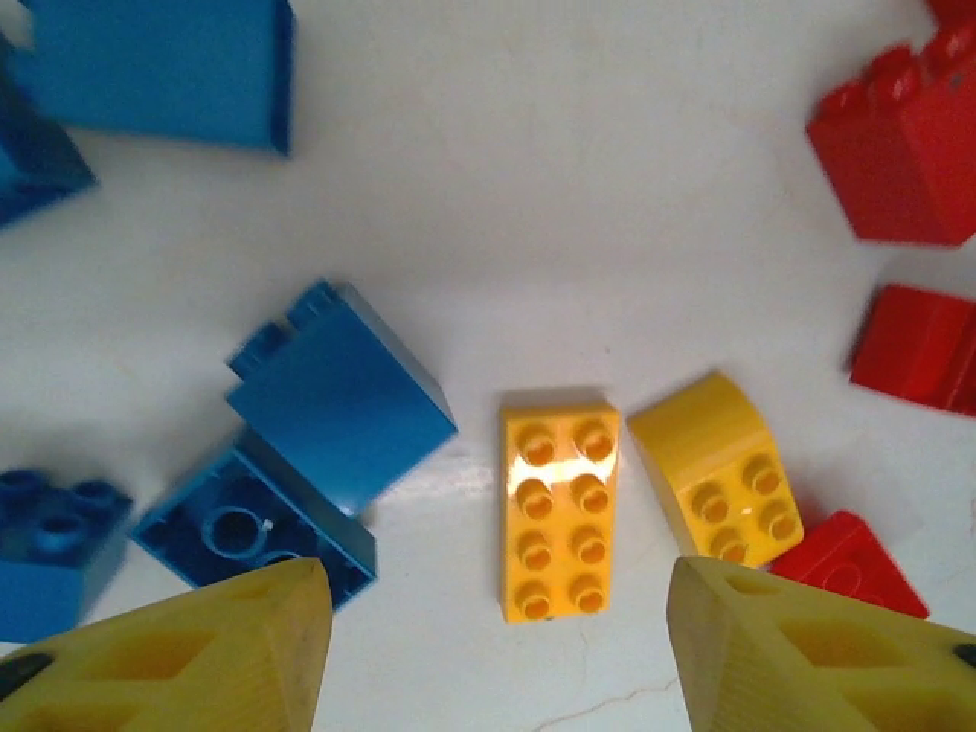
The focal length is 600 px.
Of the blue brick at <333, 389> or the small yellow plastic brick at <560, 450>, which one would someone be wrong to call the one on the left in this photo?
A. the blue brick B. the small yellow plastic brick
B
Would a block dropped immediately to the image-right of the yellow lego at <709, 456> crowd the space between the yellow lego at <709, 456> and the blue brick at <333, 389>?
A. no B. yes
A
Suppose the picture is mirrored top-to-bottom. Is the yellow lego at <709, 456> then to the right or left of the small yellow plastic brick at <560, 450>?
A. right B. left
A
